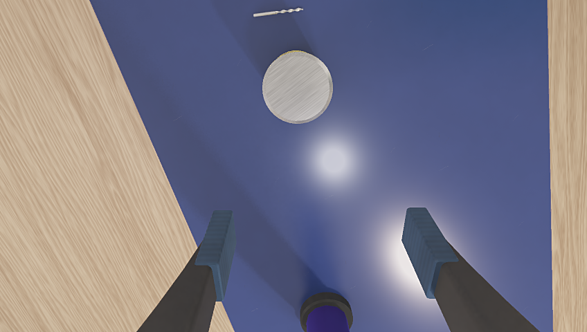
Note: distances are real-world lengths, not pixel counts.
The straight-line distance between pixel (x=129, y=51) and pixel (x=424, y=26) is 38.3 centimeters.
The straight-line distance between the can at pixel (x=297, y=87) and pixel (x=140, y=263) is 131.4 centimeters.
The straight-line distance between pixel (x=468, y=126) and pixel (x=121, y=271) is 143.1 centimeters.
